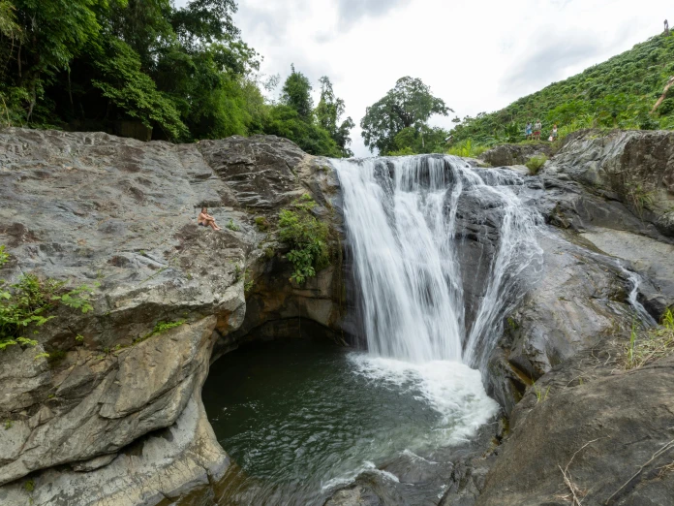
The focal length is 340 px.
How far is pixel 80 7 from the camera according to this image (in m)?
8.37

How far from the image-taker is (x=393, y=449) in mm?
5176

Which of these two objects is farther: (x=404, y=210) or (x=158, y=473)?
(x=404, y=210)

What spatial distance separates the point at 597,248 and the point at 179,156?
1057 cm

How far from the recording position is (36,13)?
7942 mm

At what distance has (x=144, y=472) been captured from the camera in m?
4.28

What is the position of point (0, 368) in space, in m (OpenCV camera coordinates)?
(-3.66, 1.26, 3.61)

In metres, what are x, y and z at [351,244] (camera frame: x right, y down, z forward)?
(0.38, -0.22, 9.13)

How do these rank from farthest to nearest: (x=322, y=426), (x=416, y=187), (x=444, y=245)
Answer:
1. (x=416, y=187)
2. (x=444, y=245)
3. (x=322, y=426)

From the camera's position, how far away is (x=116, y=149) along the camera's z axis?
808 centimetres

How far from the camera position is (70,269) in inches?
178

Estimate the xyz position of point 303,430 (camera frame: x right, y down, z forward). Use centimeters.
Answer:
(-57, 303, 571)

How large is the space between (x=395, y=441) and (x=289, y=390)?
8.42 ft

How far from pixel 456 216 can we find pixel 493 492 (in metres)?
7.74

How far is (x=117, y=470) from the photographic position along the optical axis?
4.17 metres

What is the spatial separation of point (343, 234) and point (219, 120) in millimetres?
9777

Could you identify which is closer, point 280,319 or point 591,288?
point 591,288

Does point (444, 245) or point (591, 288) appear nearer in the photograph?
point (591, 288)

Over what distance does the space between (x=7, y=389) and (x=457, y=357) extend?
24.5 ft

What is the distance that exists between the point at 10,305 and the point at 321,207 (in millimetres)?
6711

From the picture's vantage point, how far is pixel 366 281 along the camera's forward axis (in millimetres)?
8839

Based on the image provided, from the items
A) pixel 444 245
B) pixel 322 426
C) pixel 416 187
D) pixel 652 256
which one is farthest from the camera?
pixel 416 187

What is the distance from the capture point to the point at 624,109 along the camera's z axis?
12.3 metres
